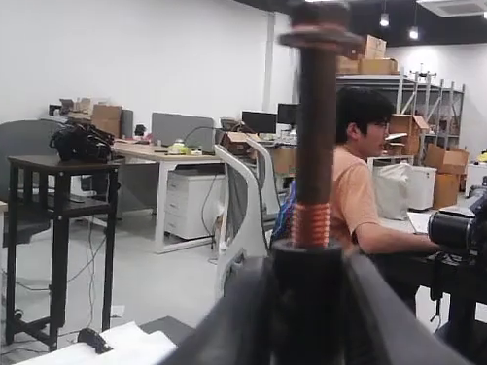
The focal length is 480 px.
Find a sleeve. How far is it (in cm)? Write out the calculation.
Location: (356, 189)
Opposite edges: (337, 202), (374, 196)
Span in pixels = sqrt((374 - 337)**2 + (202 - 196)**2) = 37 px
Actual span ~ 11.9 cm
Depth = focal length * actual span / span in pixels = 480 * 11.9 / 37 = 154.4 cm
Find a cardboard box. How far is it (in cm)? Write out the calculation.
Location: (386, 66)
Opposite edges: (360, 66), (397, 66)
Span in pixels = 397 - 360 = 37 px
Actual span ~ 50.7 cm
Depth = focal length * actual span / span in pixels = 480 * 50.7 / 37 = 657.7 cm
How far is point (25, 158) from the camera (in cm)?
209.4
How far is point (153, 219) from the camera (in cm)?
445.4
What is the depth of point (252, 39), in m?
6.384
